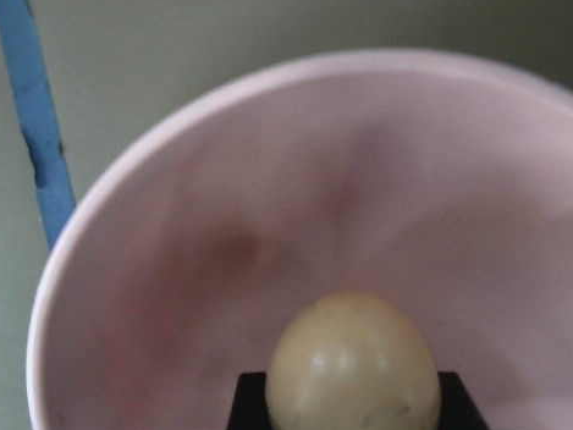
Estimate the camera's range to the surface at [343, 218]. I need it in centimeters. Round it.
15
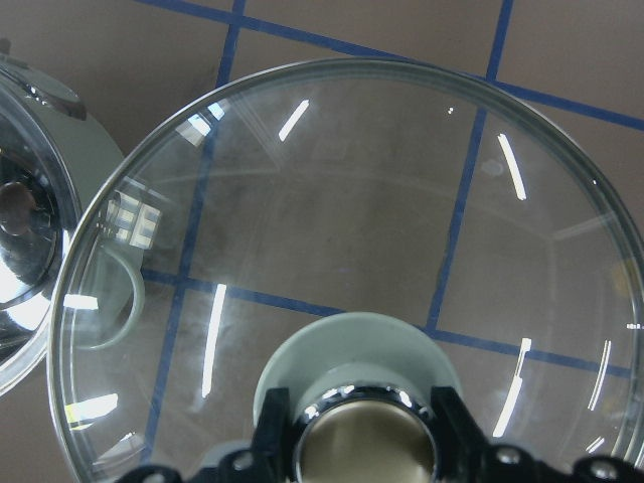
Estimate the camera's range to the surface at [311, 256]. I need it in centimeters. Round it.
41
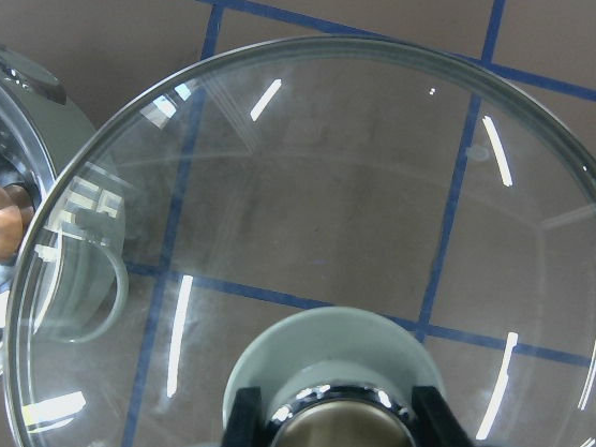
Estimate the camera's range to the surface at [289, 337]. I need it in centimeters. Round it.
14
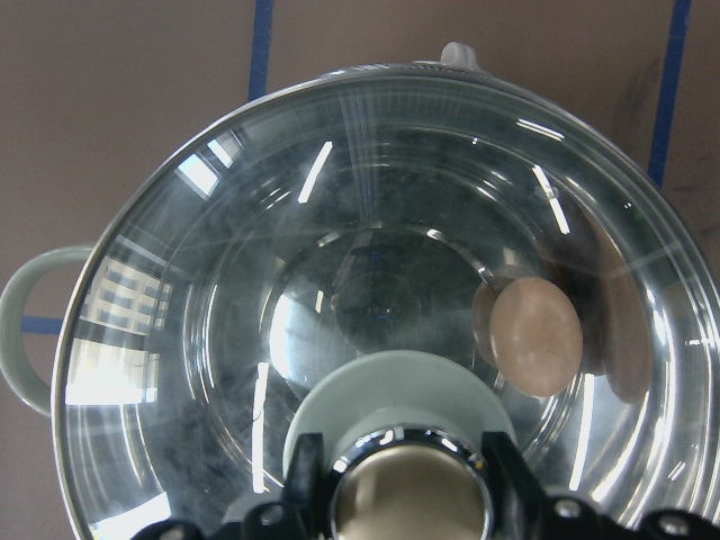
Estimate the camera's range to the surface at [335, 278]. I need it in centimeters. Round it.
26
